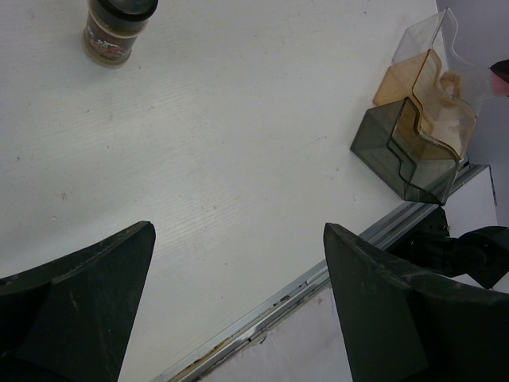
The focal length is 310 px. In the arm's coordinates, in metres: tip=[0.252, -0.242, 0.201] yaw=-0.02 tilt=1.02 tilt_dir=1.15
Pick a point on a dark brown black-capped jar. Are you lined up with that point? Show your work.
Dark brown black-capped jar: pixel (115, 27)
Spot straight below the gripper: (143, 213)
Error right in the picture ~ -0.041 m
Error up in the picture ~ 0.131 m
Picture right, in the arm's axes = (cos(yaw), sin(yaw)) = (cos(-0.02), sin(-0.02)) = (1.000, -0.020)
Picture up, in the arm's axes = (-sin(yaw), cos(yaw)) = (0.020, 1.000)
Move = error right * picture right + error up * picture up = -0.041 * (1.000, -0.020) + 0.131 * (0.020, 1.000) = (-0.038, 0.132) m
Goal = tip + move = (0.252, -0.242) + (-0.038, 0.132) = (0.214, -0.110) m
Distance to move = sqrt((-0.038)**2 + 0.132**2) = 0.137 m
Lined up (within 0.02 m)? 0.137 >= 0.02, so no
